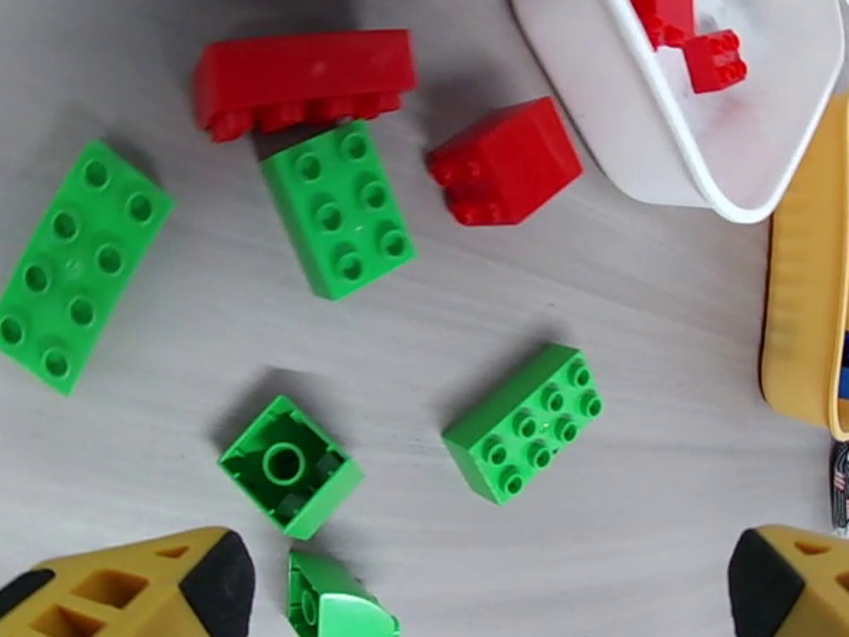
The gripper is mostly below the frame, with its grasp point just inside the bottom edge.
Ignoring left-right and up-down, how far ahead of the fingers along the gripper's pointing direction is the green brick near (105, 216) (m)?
0.072 m.

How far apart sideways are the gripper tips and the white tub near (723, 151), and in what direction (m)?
Right: 0.129 m.

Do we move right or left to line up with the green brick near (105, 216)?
Left.

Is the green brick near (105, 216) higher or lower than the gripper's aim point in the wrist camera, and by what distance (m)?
Up: 0.039 m.

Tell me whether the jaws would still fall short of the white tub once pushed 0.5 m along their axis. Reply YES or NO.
NO.

